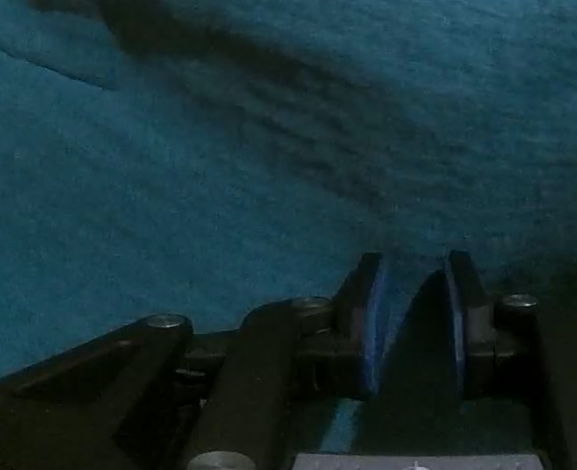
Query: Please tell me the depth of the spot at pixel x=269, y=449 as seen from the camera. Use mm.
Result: In this image, the depth of the spot at pixel x=269, y=449 is roughly 69 mm.
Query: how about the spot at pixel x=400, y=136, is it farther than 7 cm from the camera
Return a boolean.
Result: True
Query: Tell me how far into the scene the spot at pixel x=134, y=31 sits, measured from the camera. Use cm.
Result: The z-distance from the camera to the spot at pixel x=134, y=31 is 16.9 cm.
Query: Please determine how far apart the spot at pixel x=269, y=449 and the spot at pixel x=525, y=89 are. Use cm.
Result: The distance from the spot at pixel x=269, y=449 to the spot at pixel x=525, y=89 is 10.8 cm.
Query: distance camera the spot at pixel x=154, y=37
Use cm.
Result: The spot at pixel x=154, y=37 has a depth from the camera of 16.7 cm.
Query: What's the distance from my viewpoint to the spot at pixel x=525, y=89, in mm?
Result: The estimated depth of the spot at pixel x=525, y=89 from the camera is 143 mm.
